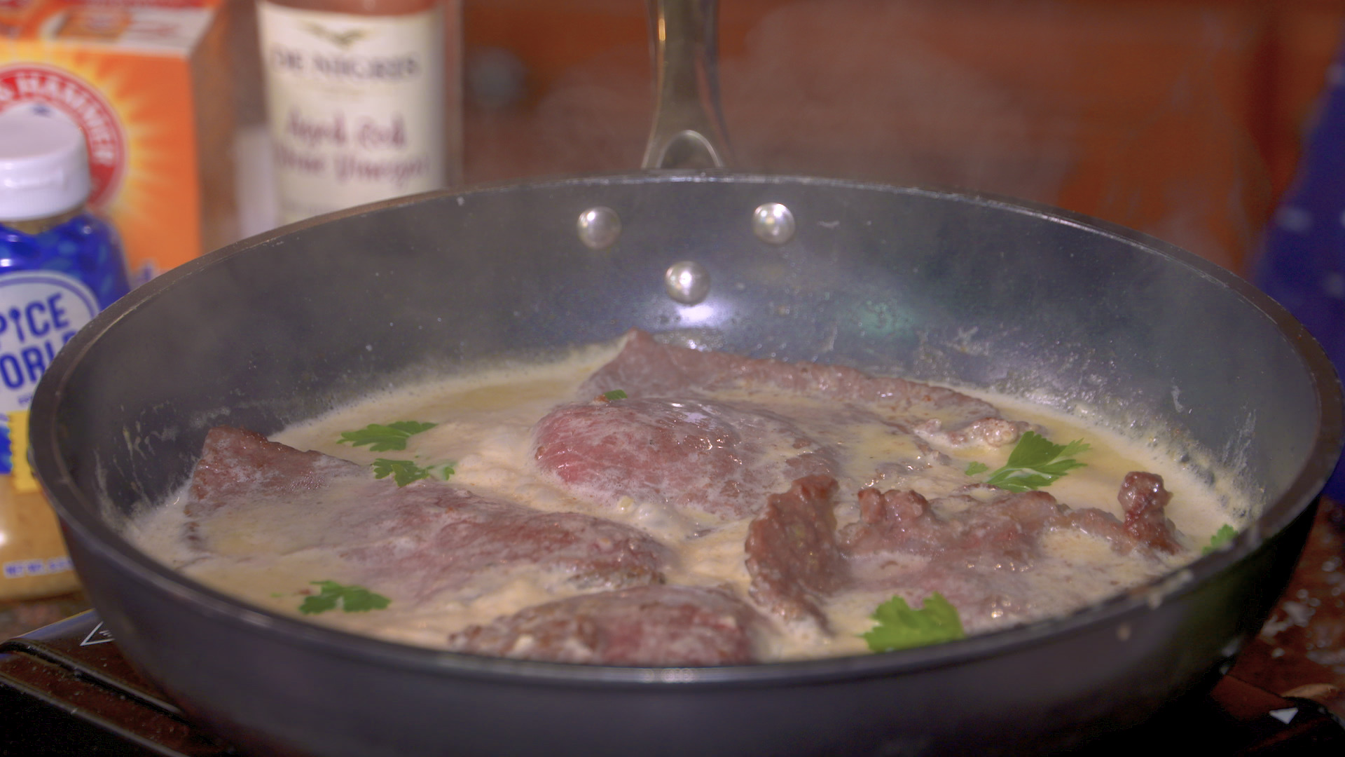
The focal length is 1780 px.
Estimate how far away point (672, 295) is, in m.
0.484
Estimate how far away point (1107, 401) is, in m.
0.444
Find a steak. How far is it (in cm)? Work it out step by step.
Location: (400, 524)
Endpoints: (190, 488), (662, 568)
Apparent size = sqrt((662 - 190)^2 + (568 - 488)^2) = 479 px
Real size: about 10.1 cm
Distance = focal length * real size / apparent size = 1780 * 10.1 / 479 = 37.5 cm
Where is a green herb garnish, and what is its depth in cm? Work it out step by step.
Location: (1035, 464)
Endpoints: (967, 474), (1087, 446)
Apparent size = sqrt((1087 - 967)^2 + (474 - 446)^2) = 123 px
Real size: about 2.9 cm
Distance = focal length * real size / apparent size = 1780 * 2.9 / 123 = 42.0 cm
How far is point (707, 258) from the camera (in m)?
0.482
